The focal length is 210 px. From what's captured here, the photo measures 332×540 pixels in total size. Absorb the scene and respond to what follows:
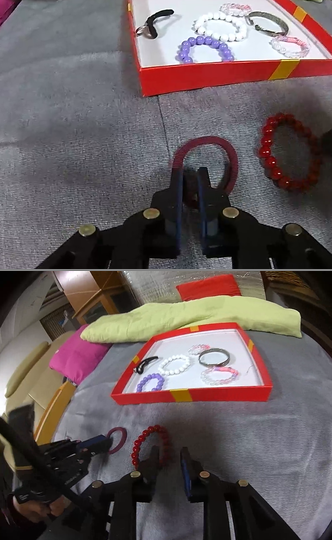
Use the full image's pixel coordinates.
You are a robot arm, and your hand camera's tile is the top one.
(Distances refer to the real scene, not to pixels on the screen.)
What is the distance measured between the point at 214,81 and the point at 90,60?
137 mm

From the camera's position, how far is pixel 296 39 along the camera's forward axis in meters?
0.213

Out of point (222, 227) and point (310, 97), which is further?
point (310, 97)

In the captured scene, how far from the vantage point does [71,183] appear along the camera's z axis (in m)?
0.134

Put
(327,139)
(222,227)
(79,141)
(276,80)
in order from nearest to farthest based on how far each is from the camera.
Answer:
(222,227) < (327,139) < (79,141) < (276,80)

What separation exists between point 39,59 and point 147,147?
19.1 centimetres

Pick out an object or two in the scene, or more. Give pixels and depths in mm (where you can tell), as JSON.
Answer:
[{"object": "dark red bangle", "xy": [206, 147]}, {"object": "red bead bracelet", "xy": [290, 153]}, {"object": "red tray", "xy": [239, 77], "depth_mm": 172}]

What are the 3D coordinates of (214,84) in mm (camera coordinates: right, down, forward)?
(43, -44, 174)

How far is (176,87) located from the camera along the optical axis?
0.170 metres

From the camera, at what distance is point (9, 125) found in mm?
162

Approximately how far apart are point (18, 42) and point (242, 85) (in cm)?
33.7

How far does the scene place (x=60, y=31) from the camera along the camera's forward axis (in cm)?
24.7

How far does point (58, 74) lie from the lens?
19.5cm

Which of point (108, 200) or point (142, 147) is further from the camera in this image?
point (142, 147)

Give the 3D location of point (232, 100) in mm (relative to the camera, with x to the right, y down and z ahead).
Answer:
(58, -30, 172)

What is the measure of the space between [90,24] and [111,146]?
0.680 ft

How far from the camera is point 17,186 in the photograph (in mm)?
131

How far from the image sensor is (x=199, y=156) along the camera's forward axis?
0.145 meters
